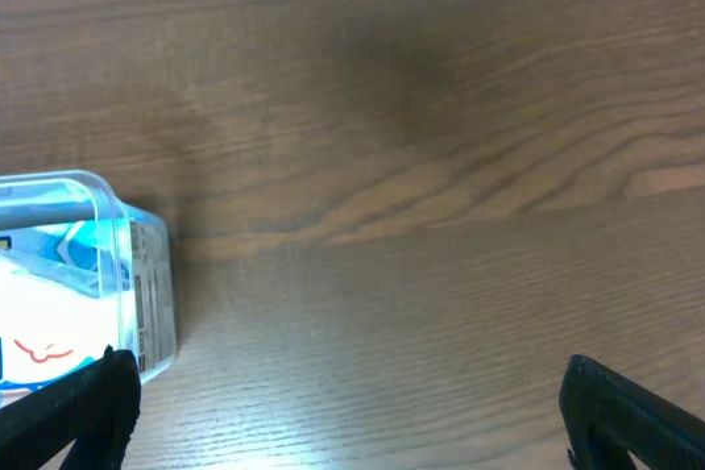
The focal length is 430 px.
I need to move sideways to line up with the container seen at (50, 215), and the move is 8 inches to the left.
Along where the gripper points, the separation between its tips and the container seen at (50, 215) is 7 inches.
